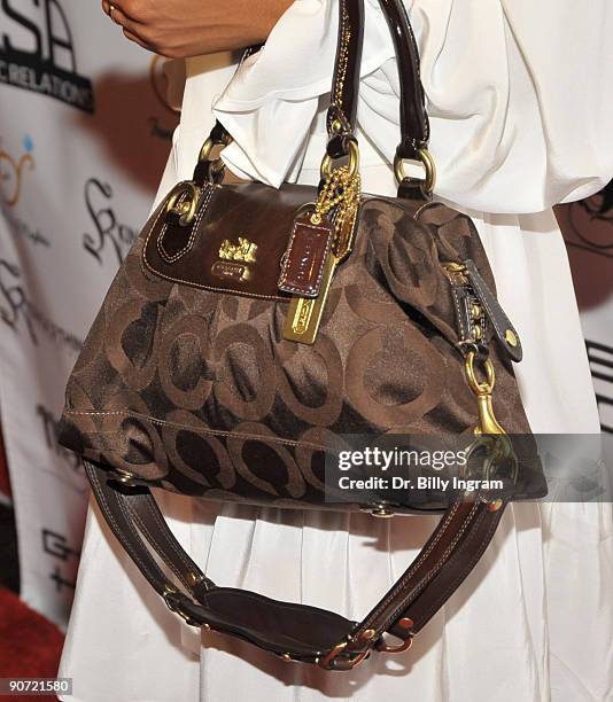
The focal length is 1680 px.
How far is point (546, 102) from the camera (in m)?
1.206
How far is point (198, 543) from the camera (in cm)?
136.9
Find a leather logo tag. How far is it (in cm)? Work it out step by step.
Pixel: (305, 258)
Edges: (295, 294), (315, 225)
Size in the image = √((315 − 295)² + (294 − 225)²) = 72 px
True size ≈ 4.9 cm
Distance = focal length × true size / size in the image = 1680 × 4.9 / 72 = 114.3 cm
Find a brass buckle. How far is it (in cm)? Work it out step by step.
Pixel: (347, 661)
Edges: (317, 662), (370, 652)
Size in the image = √((370 − 317)² + (662 − 652)²) = 54 px
True size ≈ 3.8 cm
Distance = focal length × true size / size in the image = 1680 × 3.8 / 54 = 118.2 cm
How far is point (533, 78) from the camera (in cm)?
120.7
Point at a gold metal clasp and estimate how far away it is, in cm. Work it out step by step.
Pixel: (489, 423)
Edges: (472, 351), (514, 482)
Size in the image = √((514 − 472)² + (482 − 351)²) = 138 px
True size ≈ 9.2 cm
Distance = focal length × true size / size in the image = 1680 × 9.2 / 138 = 112.0 cm
